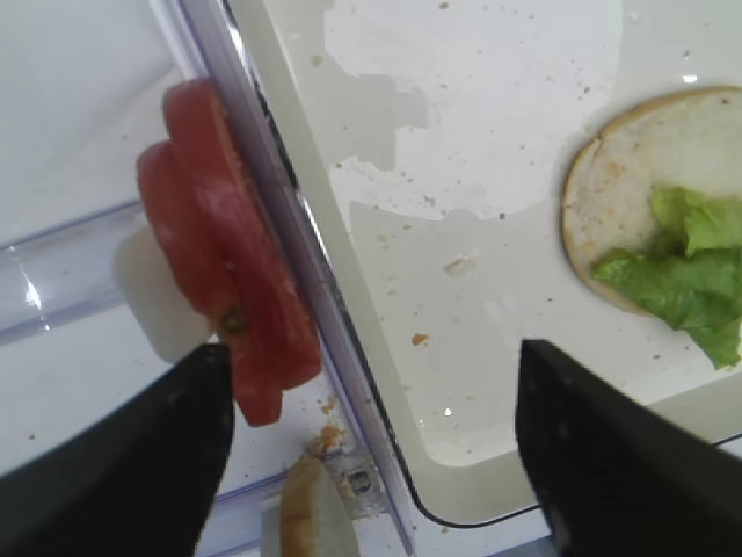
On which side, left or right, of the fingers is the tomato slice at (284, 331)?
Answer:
left
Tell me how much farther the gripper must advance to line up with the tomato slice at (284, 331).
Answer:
approximately 3.0 centimetres
